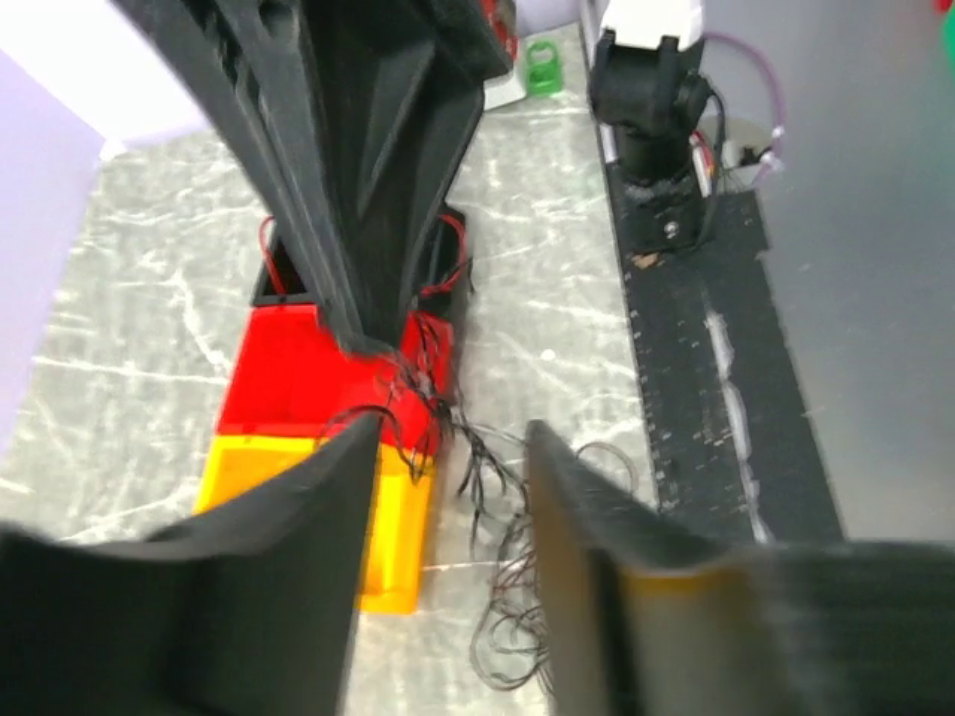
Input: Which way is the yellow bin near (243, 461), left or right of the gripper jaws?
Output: left
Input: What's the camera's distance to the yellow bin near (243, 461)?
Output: 498 millimeters
